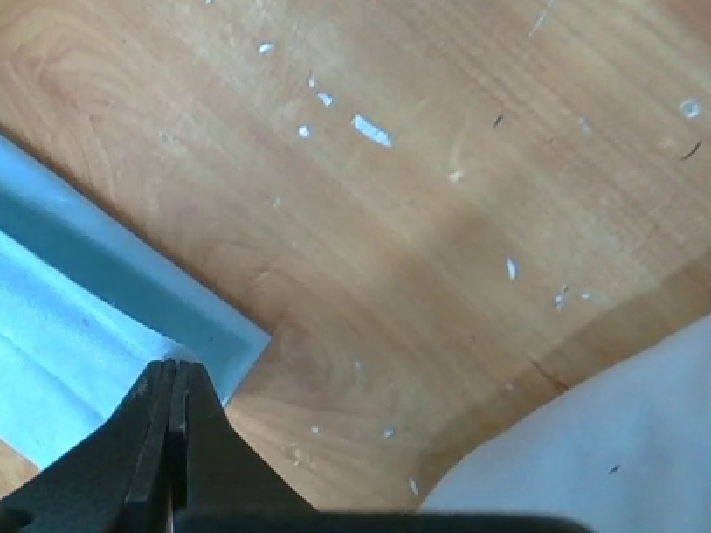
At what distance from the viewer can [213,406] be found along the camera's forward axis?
0.113 meters

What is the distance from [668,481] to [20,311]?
0.462ft

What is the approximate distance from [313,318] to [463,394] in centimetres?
3.5

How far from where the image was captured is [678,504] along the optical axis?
124 mm

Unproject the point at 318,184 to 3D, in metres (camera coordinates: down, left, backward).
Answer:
(-0.017, 0.008, -0.156)

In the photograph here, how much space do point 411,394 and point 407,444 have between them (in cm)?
1.2

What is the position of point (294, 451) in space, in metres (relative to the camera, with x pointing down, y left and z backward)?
(0.043, 0.015, -0.176)

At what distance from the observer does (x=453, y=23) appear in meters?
0.143

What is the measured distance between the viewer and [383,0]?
14.4cm

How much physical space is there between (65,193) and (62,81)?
2.5 cm

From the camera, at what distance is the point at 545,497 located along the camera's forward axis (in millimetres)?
139

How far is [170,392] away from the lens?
0.119 metres

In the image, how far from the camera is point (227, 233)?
16.2cm

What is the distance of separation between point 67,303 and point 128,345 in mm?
18

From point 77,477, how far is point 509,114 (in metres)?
0.102

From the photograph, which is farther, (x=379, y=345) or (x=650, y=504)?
(x=379, y=345)

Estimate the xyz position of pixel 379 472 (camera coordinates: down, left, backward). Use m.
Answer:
(0.047, -0.005, -0.173)

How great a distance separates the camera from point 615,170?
0.481 ft

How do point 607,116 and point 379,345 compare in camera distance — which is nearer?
point 607,116

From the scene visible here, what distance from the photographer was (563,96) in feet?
0.473

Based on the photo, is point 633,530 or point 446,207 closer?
point 633,530
